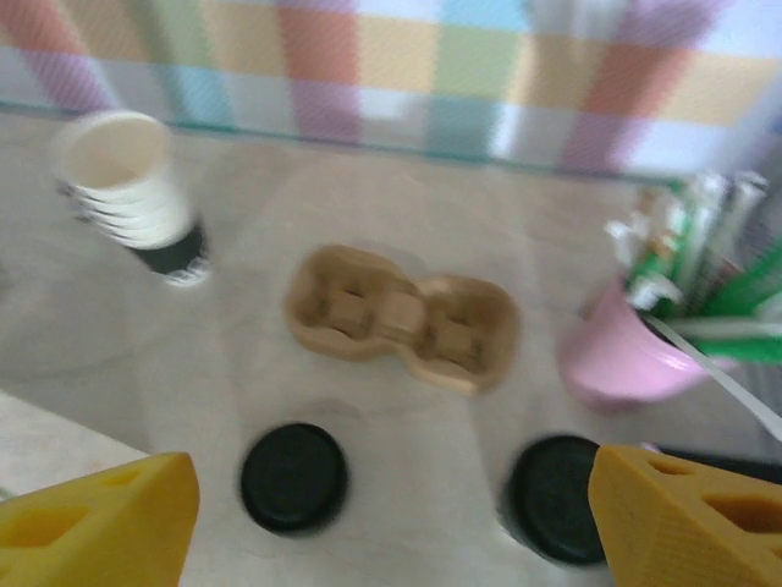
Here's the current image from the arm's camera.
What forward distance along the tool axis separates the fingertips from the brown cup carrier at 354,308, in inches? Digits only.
14.4
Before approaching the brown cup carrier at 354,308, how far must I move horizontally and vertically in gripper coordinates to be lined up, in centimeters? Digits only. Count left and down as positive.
(3.4, 15.6)
